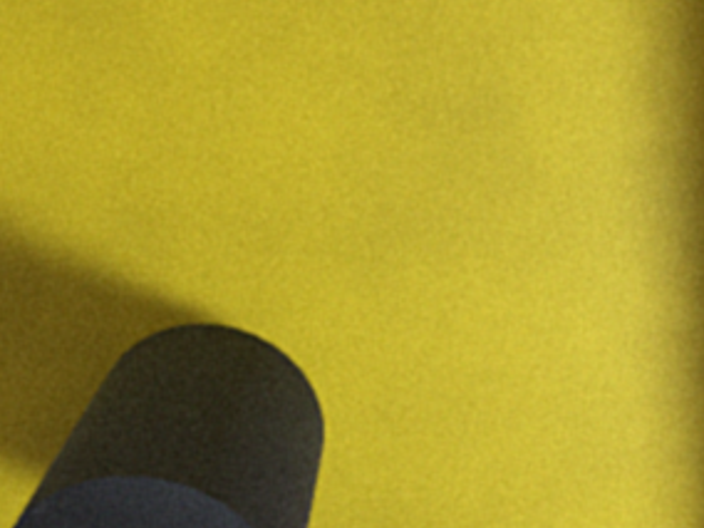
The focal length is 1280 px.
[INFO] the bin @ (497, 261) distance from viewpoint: 8.6 inches
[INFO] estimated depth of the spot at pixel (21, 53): 8.4 inches
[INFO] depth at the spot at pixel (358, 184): 8.5 inches
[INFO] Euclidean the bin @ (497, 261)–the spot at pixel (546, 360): 0.8 inches
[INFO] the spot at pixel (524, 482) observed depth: 9.1 inches
